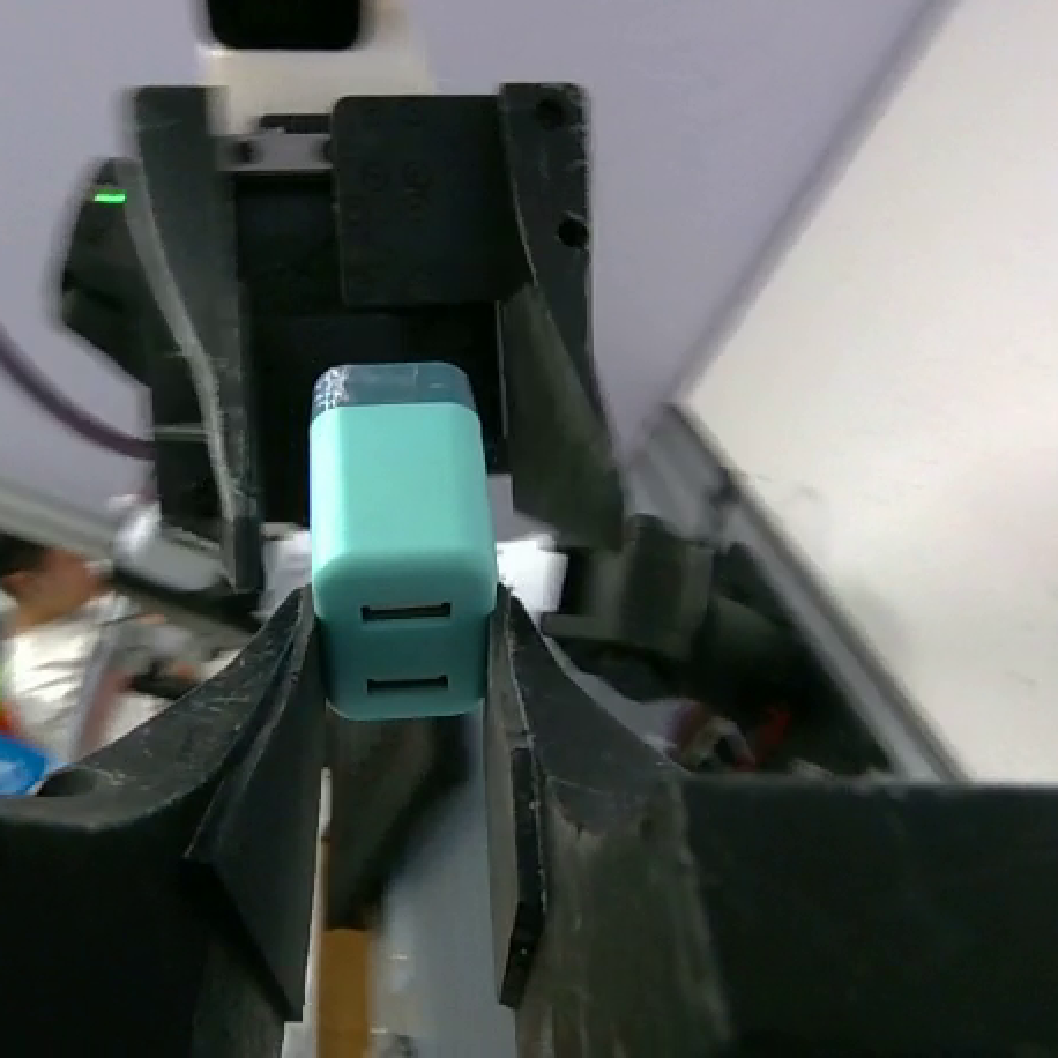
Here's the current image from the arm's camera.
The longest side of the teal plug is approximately 0.05 m.
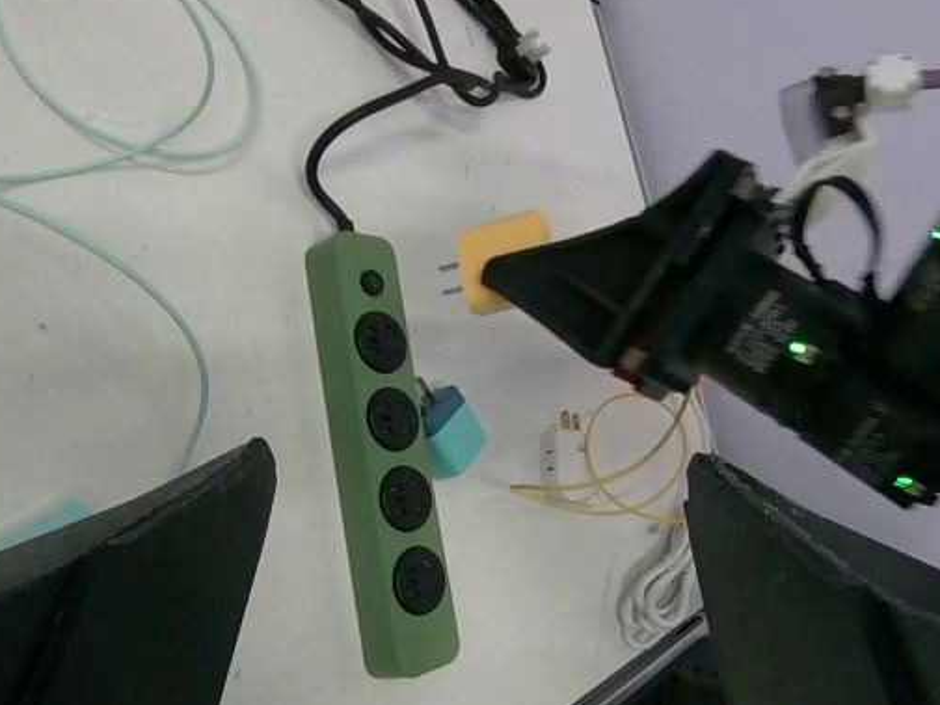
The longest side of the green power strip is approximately 0.25 m.
